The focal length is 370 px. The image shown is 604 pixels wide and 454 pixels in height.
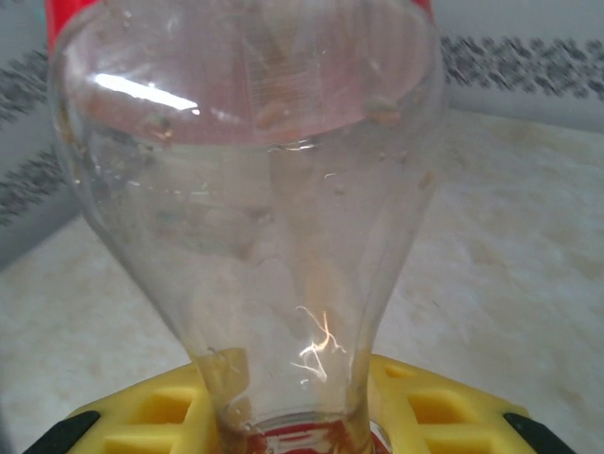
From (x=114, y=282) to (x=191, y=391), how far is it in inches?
19.94

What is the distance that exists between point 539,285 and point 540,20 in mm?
325

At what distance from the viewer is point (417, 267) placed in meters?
0.40

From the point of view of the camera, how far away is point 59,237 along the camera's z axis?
0.64 meters

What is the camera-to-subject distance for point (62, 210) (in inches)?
27.74

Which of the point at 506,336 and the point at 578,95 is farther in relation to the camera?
the point at 578,95

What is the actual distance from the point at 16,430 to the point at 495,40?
2.408 ft

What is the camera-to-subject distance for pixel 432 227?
17.02 inches

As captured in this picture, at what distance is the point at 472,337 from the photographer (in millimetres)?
331

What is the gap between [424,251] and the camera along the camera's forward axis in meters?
0.41

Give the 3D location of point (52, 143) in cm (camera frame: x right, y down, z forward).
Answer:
(-44.4, -14.8, 65.7)

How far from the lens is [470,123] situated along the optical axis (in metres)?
0.55

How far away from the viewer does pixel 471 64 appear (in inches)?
21.00

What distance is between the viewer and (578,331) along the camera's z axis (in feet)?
1.02

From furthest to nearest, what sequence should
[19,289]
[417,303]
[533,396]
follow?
1. [19,289]
2. [417,303]
3. [533,396]

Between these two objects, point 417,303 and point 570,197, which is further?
point 570,197

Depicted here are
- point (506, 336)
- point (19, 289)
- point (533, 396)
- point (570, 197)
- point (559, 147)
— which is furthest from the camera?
point (19, 289)

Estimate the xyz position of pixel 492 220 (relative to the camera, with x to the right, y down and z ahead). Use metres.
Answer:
(0.214, -0.007, 0.416)

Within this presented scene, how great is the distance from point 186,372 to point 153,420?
0.039 feet

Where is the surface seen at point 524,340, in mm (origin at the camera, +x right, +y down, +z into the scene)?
(193, 98, 318)

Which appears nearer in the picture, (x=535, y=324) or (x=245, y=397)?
(x=245, y=397)

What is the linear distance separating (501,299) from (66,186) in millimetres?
736

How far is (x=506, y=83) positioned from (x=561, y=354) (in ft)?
1.24
